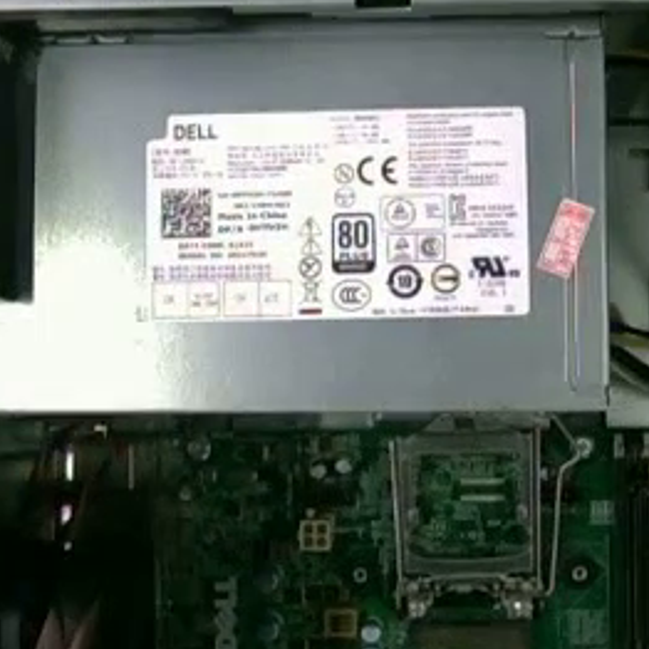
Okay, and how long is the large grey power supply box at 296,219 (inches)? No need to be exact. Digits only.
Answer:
4
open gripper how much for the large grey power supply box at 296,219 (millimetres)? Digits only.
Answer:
78
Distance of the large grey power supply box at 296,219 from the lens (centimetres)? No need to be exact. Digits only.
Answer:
20
